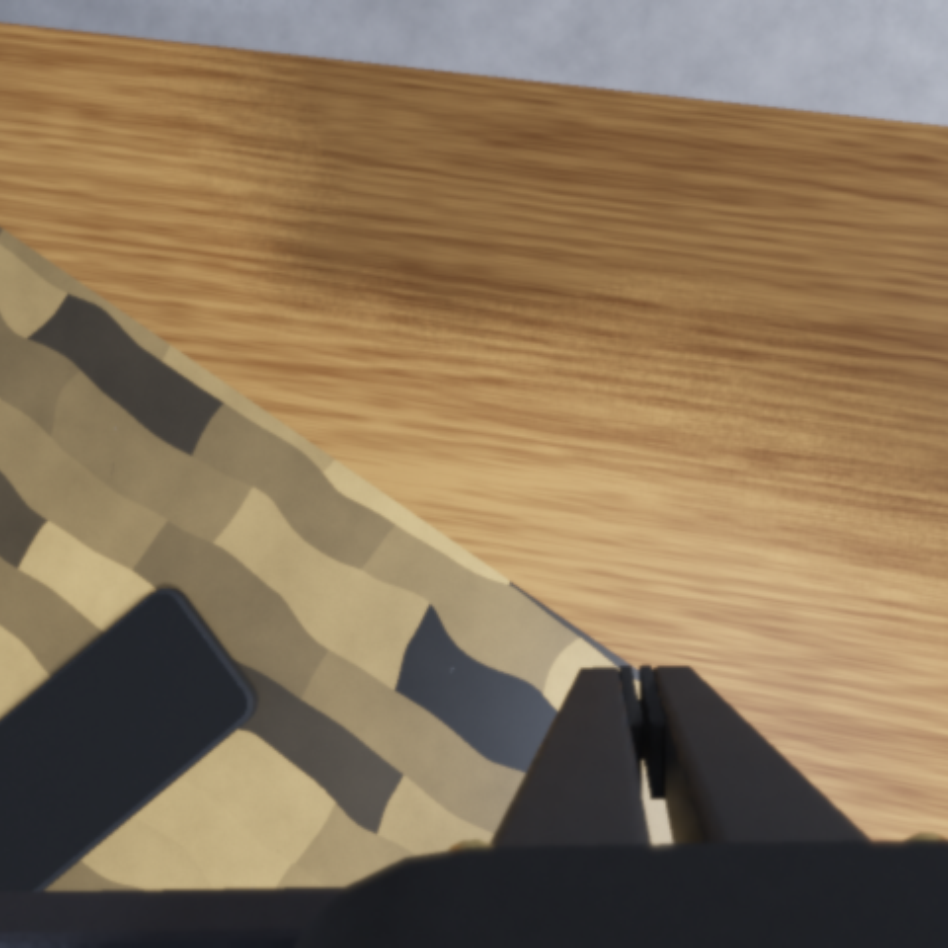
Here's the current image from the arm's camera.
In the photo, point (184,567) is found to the left of the gripper.
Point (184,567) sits 16.6 inches from the camera.
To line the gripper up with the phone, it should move 8.3 inches to the left and 5.5 inches down.
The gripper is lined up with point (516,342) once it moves 1.1 inches to the left and 1.2 inches up.
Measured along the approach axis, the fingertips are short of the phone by 10.1 inches.
